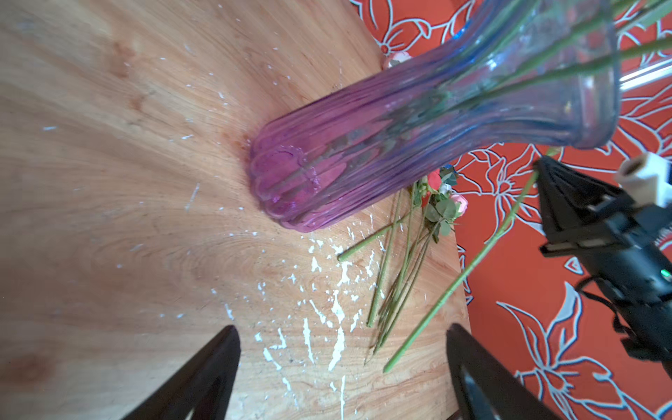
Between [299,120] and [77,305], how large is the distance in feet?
0.519

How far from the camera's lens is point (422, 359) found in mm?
383

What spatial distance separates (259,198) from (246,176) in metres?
0.022

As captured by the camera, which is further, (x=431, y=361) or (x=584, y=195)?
(x=431, y=361)

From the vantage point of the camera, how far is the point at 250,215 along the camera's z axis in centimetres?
20.5

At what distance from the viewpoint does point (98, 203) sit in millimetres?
133

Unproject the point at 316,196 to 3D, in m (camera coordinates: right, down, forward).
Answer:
(-0.019, -0.004, 0.184)

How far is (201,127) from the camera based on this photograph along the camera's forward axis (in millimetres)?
189

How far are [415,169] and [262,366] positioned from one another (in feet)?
0.592

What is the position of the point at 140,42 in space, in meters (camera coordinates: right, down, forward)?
(-0.145, -0.107, 0.168)

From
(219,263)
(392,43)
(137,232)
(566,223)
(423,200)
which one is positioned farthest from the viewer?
(392,43)

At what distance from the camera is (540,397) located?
564 mm

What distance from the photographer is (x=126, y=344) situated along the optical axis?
5.08 inches

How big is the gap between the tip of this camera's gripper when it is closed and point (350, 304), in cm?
19.5

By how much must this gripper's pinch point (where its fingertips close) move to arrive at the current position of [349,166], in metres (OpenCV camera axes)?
(0.007, -0.075, 0.073)

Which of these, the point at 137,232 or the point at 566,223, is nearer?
the point at 137,232

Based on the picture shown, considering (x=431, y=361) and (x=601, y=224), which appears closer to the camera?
(x=601, y=224)

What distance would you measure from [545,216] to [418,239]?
232 millimetres

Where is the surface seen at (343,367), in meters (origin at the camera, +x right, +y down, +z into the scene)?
(0.002, 0.163, 0.247)

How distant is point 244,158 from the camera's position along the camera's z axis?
214 mm

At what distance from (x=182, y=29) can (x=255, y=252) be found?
18.4 cm

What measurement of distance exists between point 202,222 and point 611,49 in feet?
0.761

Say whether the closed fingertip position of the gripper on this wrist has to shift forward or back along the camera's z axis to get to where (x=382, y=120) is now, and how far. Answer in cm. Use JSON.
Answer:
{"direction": "forward", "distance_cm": 5.2}

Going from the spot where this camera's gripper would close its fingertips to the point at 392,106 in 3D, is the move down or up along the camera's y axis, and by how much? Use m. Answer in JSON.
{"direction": "up", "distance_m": 0.105}

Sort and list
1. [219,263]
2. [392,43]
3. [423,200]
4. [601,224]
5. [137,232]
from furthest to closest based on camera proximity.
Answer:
1. [392,43]
2. [423,200]
3. [601,224]
4. [219,263]
5. [137,232]

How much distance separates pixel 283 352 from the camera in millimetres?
199

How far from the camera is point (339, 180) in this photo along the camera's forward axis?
17.4cm
